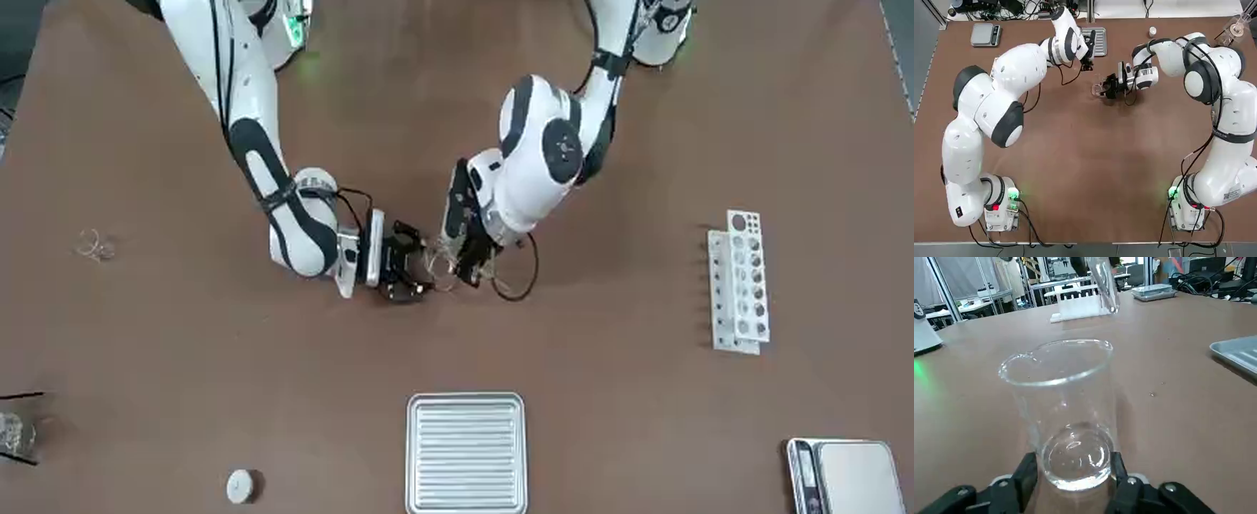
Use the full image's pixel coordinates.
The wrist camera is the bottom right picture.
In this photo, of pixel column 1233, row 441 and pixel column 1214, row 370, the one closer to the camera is pixel column 1233, row 441.
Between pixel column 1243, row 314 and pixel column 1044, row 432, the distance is 0.549 m.
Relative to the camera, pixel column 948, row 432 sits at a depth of 0.254 m.
